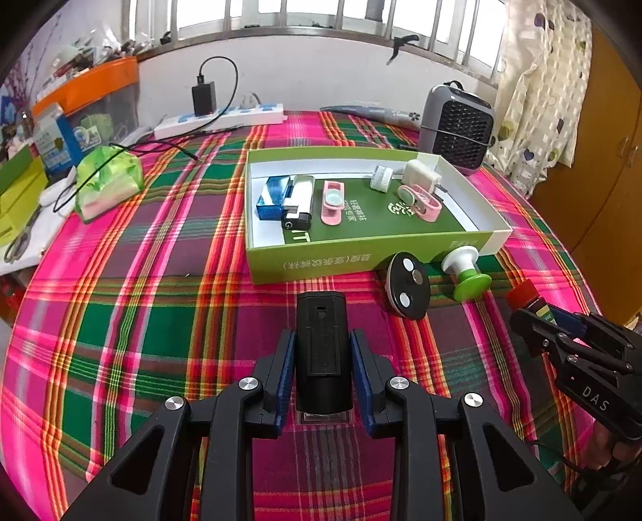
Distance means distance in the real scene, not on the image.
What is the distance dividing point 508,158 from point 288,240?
72.4 cm

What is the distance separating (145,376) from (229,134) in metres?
0.380

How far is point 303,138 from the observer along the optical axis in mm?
342

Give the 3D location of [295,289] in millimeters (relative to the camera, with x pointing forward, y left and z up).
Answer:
(167, 16, -12)

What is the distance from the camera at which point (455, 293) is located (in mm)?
162

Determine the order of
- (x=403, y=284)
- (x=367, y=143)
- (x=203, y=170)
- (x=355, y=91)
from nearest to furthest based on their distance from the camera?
(x=403, y=284) < (x=203, y=170) < (x=367, y=143) < (x=355, y=91)

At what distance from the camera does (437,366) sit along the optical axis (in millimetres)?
138

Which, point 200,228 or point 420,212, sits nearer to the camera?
point 200,228

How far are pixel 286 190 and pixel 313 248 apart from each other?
0.089 meters

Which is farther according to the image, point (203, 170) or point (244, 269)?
point (203, 170)

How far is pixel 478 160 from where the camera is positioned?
11.59 inches

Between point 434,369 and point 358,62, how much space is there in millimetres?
695

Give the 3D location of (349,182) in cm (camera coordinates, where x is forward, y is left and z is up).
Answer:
(25.7, -3.2, 9.8)

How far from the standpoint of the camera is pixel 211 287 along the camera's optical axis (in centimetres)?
16.1

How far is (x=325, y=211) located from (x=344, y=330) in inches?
4.95

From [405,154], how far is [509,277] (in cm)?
18.4

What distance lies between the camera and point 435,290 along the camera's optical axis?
6.94 inches

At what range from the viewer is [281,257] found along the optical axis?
14.8 cm

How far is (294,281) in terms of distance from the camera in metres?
0.170

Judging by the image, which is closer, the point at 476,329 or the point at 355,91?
the point at 476,329

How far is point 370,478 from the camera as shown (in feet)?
0.309

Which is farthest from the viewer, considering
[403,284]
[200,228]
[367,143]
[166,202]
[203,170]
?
[367,143]

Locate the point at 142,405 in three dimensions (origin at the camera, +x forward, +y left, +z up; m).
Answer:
(0.103, 0.107, -0.080)
